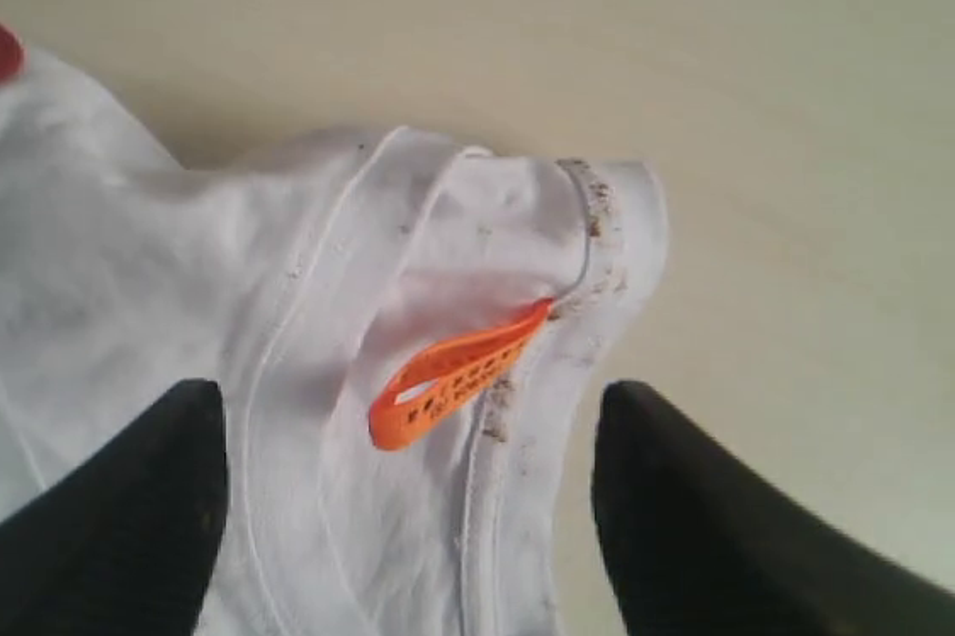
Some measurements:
Q: How do I reposition the tool tip sideways and up or down so it's aimed at the collar seen at (301, 261), in cm? Leave out the unit. Positive means right and up.
A: (-2.4, 0.1)
Q: how much further does the gripper need to advance to be level with the collar seen at (301, 261)
Answer in cm. Leave out the unit.
A: 6.3
